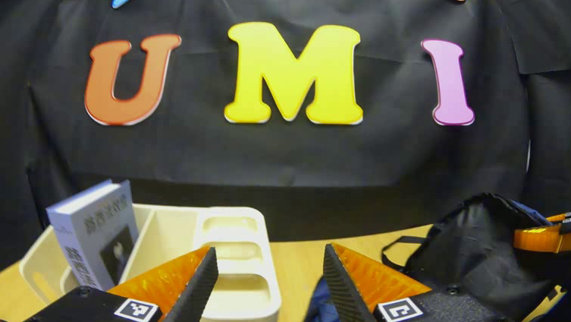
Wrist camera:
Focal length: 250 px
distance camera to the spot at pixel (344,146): 57.4 cm
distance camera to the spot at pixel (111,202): 24.2 cm
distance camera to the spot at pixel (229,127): 56.2 cm
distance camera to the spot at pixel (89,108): 49.5 cm
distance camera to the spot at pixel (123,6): 47.8 cm
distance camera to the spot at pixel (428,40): 52.9 cm
